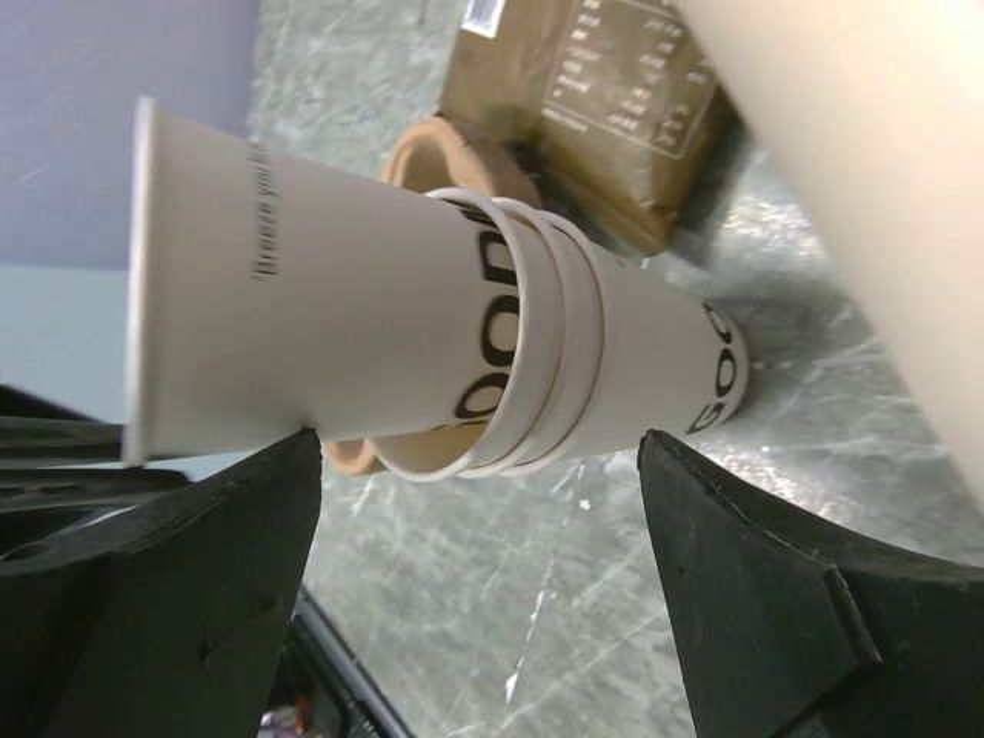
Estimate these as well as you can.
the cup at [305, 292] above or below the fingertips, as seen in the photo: above
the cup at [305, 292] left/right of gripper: left
